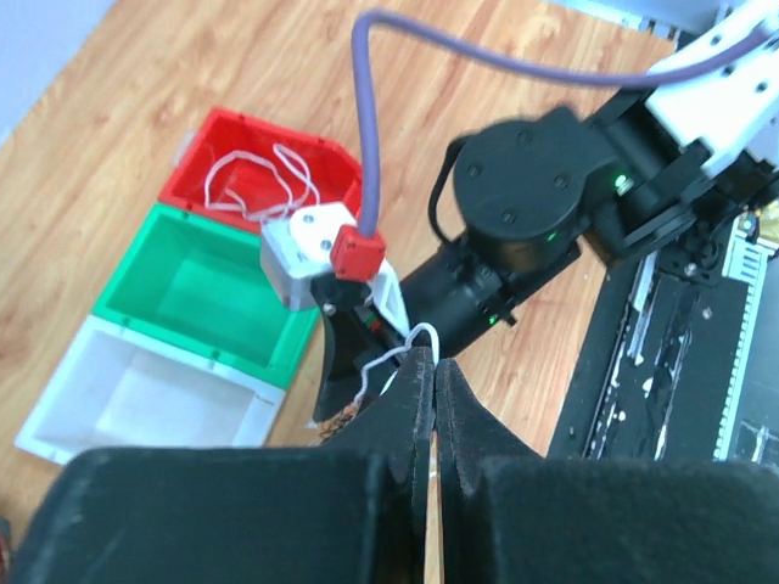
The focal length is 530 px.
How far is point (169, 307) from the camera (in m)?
0.55
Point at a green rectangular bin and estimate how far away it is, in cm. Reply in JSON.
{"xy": [189, 292], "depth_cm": 55.6}
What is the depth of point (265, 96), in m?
0.64
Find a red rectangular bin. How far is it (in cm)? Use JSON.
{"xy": [231, 130], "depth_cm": 55.0}
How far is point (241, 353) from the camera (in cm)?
53.6
